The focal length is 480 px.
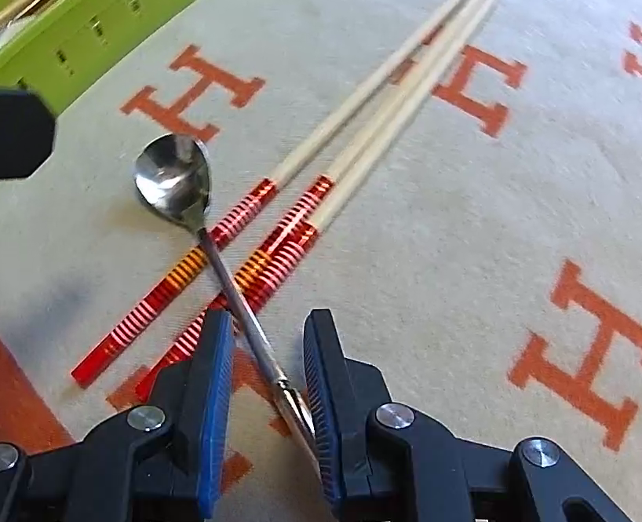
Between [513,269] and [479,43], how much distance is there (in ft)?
0.336

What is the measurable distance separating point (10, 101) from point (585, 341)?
16.5cm

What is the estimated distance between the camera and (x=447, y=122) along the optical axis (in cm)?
16.8

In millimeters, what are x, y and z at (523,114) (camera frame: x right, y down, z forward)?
(79, -54, 168)

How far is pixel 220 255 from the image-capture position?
0.150m

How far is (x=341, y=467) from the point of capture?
0.077 metres

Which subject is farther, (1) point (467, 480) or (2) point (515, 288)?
(2) point (515, 288)

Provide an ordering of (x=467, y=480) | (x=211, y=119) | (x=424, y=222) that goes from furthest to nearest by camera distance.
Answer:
(x=211, y=119) > (x=424, y=222) > (x=467, y=480)

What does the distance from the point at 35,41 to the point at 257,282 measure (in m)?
0.127

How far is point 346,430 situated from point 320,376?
0.018 m

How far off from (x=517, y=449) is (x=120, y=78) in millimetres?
202

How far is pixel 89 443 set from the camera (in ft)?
0.228

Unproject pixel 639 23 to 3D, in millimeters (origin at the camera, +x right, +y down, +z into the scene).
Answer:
(171, -115, 187)

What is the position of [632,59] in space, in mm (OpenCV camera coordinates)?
(151, -88, 177)

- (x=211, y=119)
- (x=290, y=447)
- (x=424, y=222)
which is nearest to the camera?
(x=290, y=447)

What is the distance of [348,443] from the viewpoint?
8.1cm

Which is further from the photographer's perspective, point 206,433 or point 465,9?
point 465,9

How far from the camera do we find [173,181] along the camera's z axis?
0.153m

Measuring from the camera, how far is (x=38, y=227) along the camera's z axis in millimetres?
160

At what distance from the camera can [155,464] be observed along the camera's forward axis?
72 mm

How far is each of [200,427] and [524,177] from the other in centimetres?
13.4

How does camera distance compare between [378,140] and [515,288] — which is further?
[378,140]

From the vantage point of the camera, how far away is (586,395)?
0.127 meters
